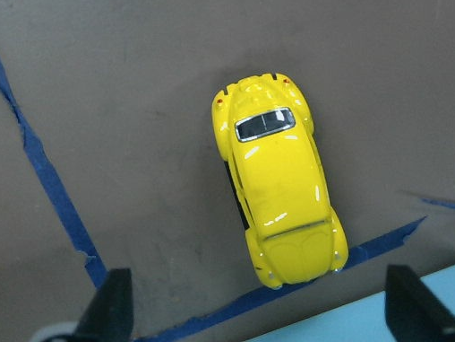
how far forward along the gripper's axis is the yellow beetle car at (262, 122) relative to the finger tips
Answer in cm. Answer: 2.9 centimeters forward.
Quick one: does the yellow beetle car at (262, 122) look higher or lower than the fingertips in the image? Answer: Higher.
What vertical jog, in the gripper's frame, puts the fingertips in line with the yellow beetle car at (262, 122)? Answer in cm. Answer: 5.8 centimeters up.
